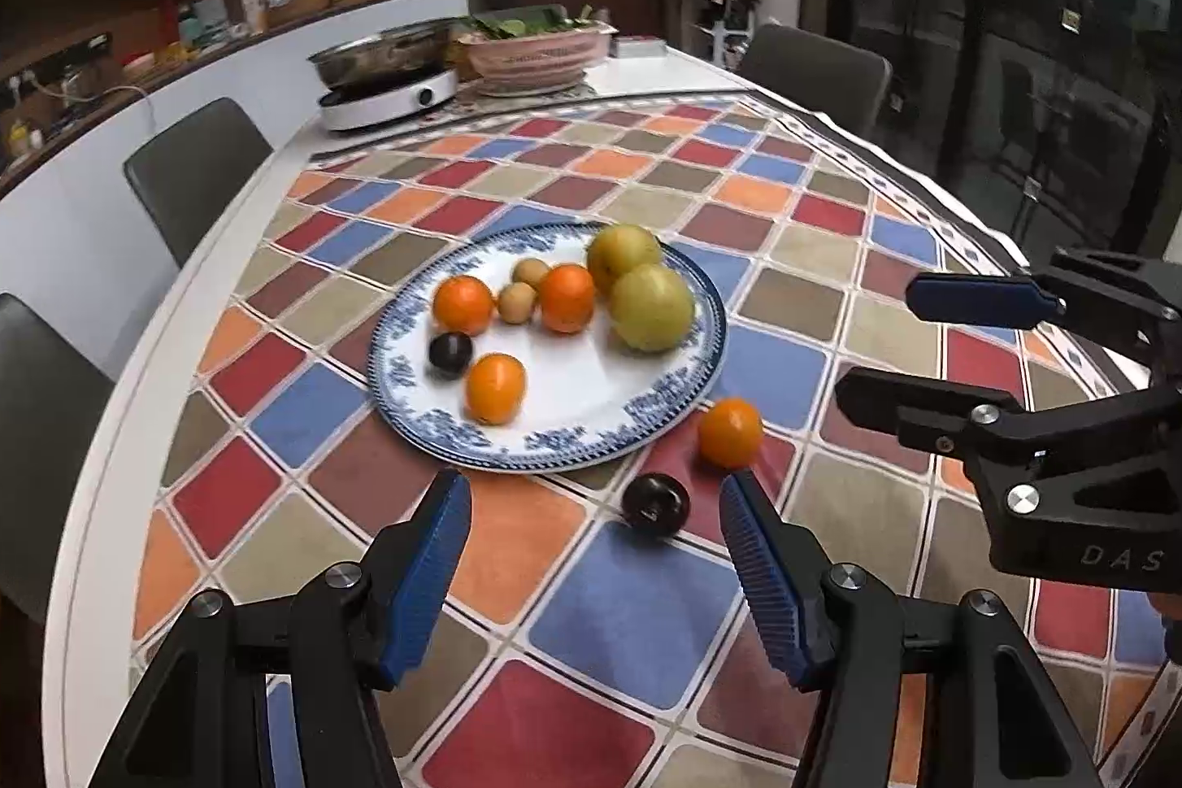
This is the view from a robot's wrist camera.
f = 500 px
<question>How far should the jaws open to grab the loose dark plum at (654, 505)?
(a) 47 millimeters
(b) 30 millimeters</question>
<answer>b</answer>
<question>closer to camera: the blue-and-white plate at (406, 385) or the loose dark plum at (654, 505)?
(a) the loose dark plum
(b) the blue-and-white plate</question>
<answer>a</answer>
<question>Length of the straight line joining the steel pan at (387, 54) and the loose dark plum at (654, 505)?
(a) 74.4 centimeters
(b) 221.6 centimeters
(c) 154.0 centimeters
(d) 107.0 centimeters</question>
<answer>a</answer>
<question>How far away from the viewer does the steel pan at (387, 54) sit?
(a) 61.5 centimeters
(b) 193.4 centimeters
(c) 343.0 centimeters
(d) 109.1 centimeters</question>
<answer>a</answer>
